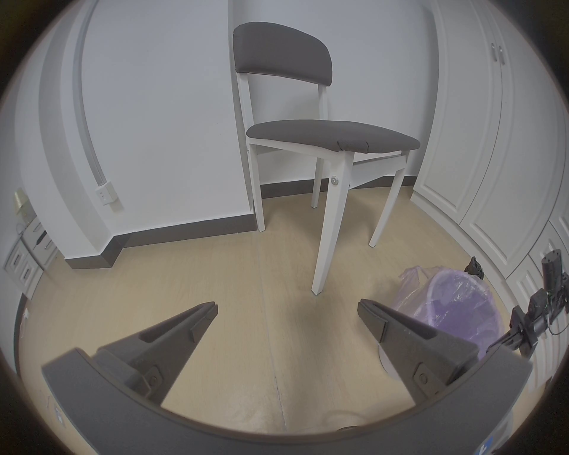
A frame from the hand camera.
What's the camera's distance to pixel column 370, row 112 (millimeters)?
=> 680 mm
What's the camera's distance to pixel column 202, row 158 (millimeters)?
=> 469 mm
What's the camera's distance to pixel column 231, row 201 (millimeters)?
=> 590 mm
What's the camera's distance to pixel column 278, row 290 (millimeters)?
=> 473 mm
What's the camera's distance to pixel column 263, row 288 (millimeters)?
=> 477 mm
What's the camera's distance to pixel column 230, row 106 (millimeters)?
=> 384 mm
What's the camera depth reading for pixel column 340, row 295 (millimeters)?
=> 448 mm
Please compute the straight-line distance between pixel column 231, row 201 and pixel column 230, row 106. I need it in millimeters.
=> 345 mm
